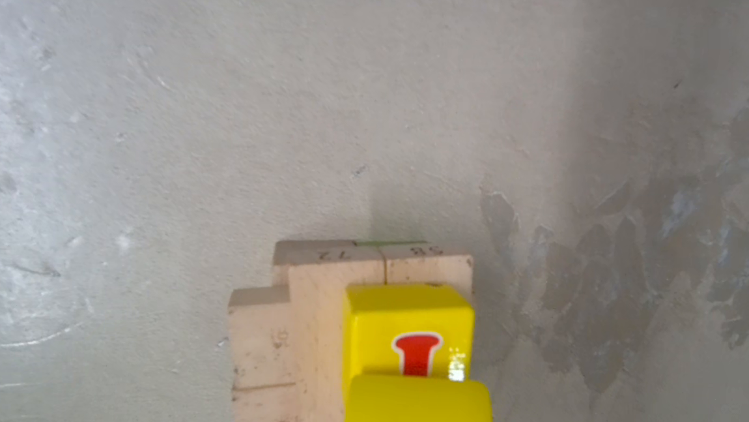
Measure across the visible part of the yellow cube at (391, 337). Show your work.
Physical span ≈ 3.0 cm
Opposite edges: (344, 339), (472, 336)
Span in pixels = √((472 - 344)² + (339 - 336)²) = 128 px
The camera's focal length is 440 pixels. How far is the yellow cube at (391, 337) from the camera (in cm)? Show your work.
Distance = focal length · physical span / span in pixels = 440 · 3.0 / 128 = 10.3 cm
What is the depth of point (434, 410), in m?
0.09
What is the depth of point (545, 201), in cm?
18.7
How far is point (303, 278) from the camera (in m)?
0.11
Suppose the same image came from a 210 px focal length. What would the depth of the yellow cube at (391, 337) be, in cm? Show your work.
Distance = focal length · physical span / span in pixels = 210 · 3.0 / 128 = 4.9 cm
